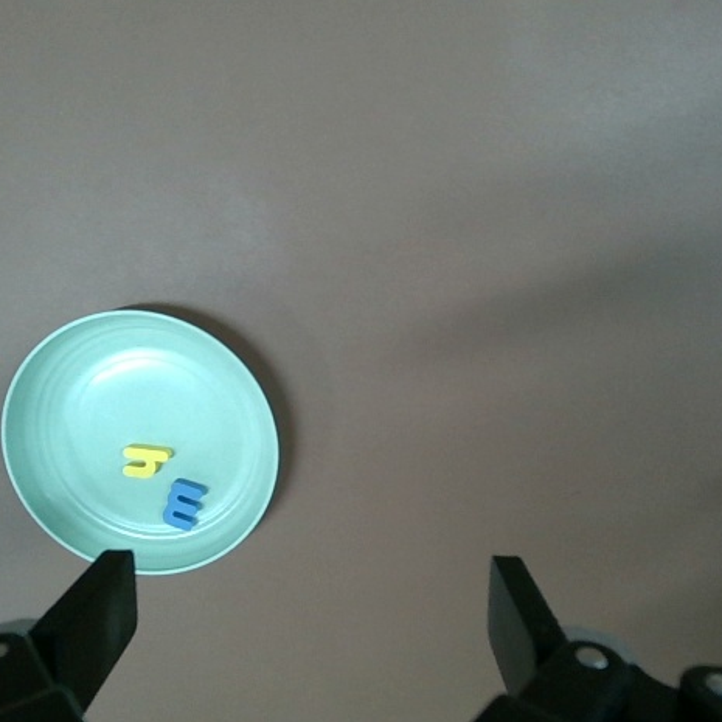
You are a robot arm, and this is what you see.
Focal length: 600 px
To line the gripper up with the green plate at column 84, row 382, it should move 18.6 centimetres left and 2.0 centimetres up.
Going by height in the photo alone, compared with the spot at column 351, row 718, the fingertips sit higher.
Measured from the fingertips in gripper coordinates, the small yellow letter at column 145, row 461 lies 14.5 centimetres left, 4.1 centimetres down and 28.2 centimetres forward.
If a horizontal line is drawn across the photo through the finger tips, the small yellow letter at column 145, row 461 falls above it.
